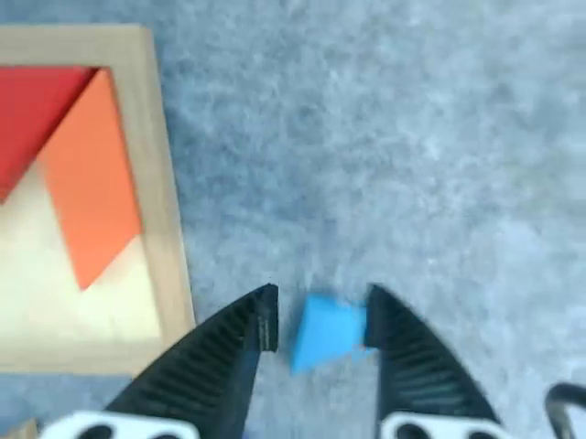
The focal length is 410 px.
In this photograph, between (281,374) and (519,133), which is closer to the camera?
(519,133)

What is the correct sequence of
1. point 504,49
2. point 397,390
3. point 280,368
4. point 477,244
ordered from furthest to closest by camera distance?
point 280,368 → point 477,244 → point 504,49 → point 397,390

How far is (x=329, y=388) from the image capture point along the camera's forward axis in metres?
0.165

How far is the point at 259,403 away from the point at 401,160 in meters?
0.114

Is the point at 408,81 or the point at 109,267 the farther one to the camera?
the point at 109,267

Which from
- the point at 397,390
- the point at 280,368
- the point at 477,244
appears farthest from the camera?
the point at 280,368

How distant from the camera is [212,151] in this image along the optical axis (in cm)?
12.5

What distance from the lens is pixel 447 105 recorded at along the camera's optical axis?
11.7cm

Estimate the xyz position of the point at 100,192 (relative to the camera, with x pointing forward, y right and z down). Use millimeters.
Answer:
(122, -60, -8)

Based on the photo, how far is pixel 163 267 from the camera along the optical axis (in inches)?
5.30

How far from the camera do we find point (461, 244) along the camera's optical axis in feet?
0.448

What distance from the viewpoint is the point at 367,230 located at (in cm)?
13.5

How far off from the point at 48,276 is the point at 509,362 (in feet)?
0.561

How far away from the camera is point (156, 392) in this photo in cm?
8.1

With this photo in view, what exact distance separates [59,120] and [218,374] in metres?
0.081

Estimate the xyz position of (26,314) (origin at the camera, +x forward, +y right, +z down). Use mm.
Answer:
(151, -101, 34)

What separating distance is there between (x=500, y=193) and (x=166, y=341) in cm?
12.4

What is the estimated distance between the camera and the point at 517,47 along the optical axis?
0.110 m

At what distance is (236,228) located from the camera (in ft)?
0.445

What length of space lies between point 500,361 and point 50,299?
6.59 inches

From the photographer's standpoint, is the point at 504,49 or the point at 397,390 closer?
the point at 397,390

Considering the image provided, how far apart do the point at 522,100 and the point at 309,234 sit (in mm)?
74

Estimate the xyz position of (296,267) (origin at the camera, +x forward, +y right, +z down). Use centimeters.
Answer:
(14.2, -0.2, 1.6)
